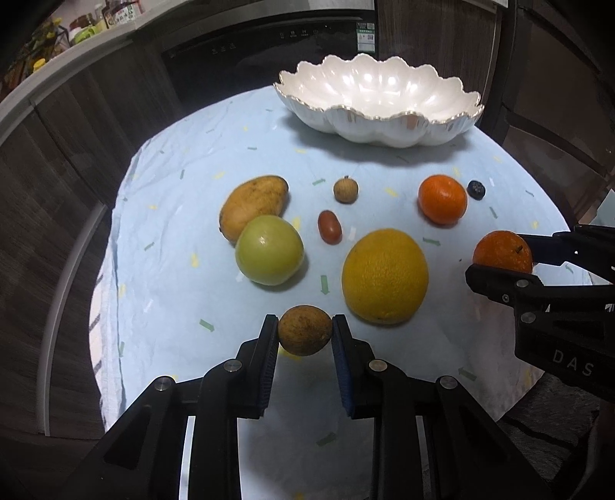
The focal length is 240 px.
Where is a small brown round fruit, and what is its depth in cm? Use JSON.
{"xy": [305, 335], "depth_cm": 10.3}
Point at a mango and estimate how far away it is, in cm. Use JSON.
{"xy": [252, 206], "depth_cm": 17.7}
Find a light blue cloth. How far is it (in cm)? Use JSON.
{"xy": [185, 173], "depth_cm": 26.6}
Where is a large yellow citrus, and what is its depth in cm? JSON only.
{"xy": [384, 275], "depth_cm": 11.8}
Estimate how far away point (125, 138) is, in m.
0.42
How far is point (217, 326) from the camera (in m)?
0.16
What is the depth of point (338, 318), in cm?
11.2
